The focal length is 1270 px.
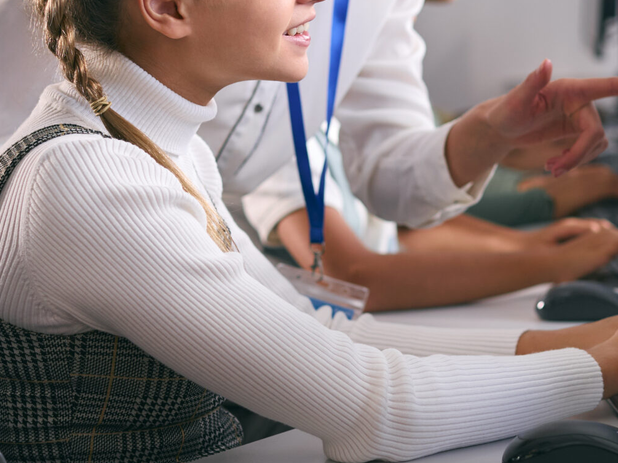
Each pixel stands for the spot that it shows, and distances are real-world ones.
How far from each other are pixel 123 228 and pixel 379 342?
398 mm

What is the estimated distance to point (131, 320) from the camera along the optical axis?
3.51ft

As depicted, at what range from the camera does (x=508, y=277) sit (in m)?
1.73

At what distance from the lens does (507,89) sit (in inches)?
172

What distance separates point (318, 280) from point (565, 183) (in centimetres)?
108

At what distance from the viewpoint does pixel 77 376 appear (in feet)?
3.77

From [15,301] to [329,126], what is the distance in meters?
0.83

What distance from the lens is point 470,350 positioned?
132 cm

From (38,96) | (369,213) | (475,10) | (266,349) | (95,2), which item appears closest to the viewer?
(266,349)

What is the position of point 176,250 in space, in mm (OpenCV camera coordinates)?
(-108, 15, 1061)

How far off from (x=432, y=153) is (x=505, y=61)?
8.66 feet

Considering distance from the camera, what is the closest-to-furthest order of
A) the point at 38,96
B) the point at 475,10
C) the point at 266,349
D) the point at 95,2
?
the point at 266,349 < the point at 95,2 < the point at 38,96 < the point at 475,10

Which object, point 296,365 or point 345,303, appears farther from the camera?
point 345,303

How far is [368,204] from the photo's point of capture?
199cm

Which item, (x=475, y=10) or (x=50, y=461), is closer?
(x=50, y=461)

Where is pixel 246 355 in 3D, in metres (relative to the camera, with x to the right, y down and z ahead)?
(-0.05, 0.10, 1.06)

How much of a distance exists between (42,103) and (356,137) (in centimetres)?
86

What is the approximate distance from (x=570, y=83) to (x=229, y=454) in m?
0.70

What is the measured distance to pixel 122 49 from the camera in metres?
1.28

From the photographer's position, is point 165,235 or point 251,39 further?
point 251,39

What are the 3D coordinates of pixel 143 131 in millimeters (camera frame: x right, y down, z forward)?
(-159, -98, 1248)

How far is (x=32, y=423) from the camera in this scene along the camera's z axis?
1.17 meters

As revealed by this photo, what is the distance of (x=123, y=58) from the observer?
1.25m
